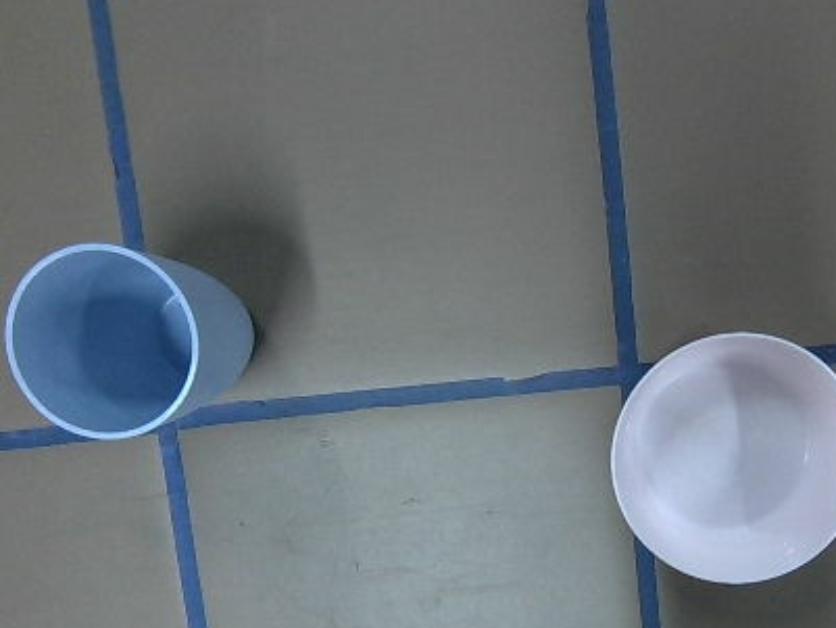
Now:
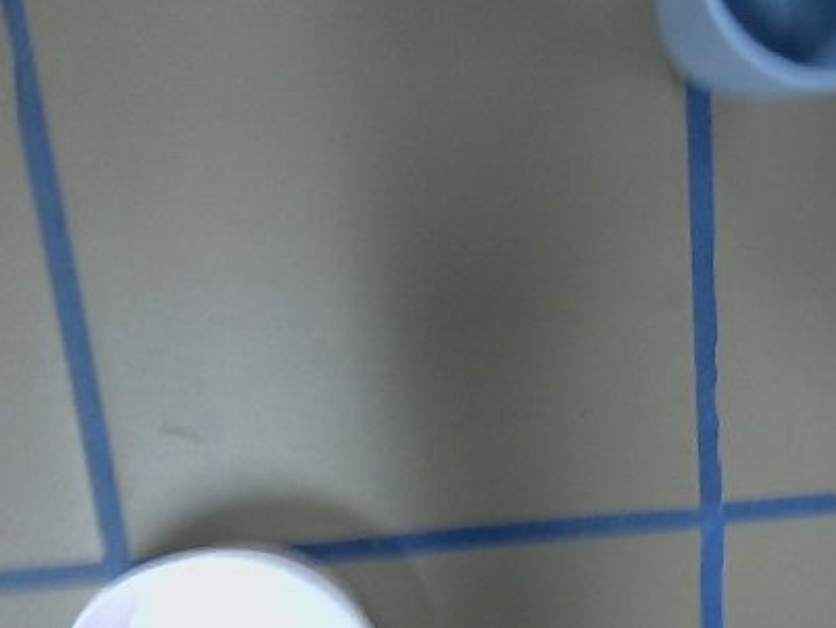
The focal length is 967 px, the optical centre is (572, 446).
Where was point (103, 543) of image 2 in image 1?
[619, 348]
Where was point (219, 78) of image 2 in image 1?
out of view
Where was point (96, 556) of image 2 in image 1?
[614, 359]
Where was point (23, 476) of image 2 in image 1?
[567, 295]
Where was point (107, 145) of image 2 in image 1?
[647, 36]
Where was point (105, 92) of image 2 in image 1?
out of view
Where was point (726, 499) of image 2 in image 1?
out of view
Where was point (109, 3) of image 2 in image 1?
out of view
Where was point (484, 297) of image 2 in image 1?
out of view
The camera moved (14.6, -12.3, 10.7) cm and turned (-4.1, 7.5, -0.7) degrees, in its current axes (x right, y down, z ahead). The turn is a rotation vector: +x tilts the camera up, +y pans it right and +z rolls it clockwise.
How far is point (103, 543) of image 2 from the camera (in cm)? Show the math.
Match in image 1: (619, 348)
Lens distortion: small
Corrected for the turn = (619, 348) rotated by (4.1, -7.5, 0.7) degrees = (494, 277)
Shift in x = 494 − 103 = 391 px
Pixels from centre = 494 − 572 = -78 px
Depth = (focal length × move right − pixels from centre × move ahead) / shift = (967 × 14.6 − (-78) × 10.7) / 391 = (14118.2 − (-834.6)) / 391 = 14952.8 / 391 = 38.2 cm
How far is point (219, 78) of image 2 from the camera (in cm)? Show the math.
Match in image 1: out of view, so can't triangulate
Depth by eye ≈ 34.7 cm
